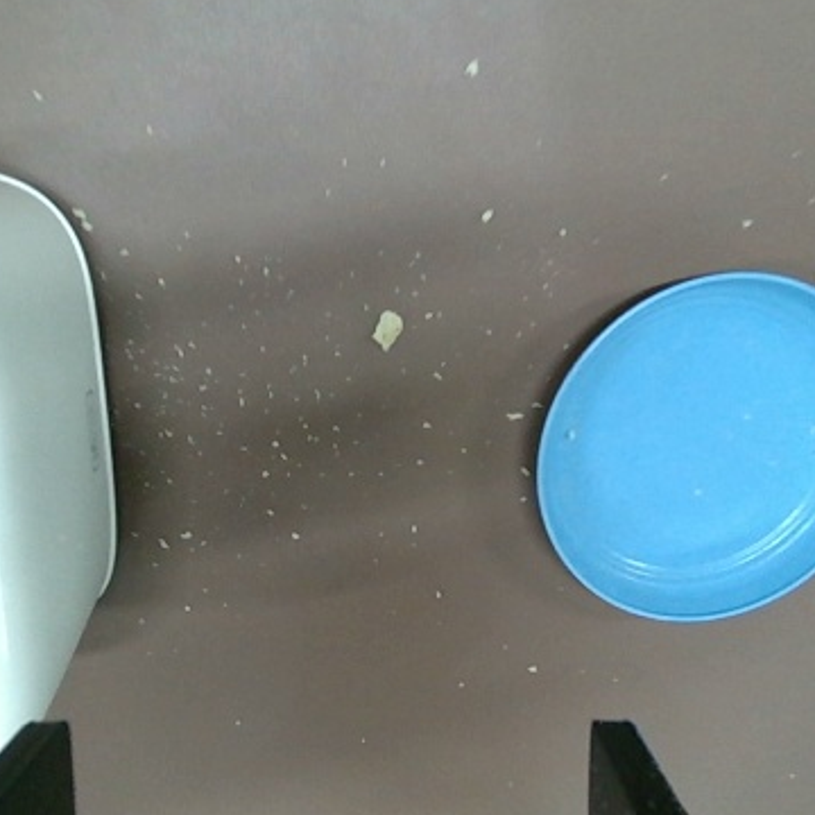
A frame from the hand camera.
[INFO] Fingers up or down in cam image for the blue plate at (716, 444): Up.
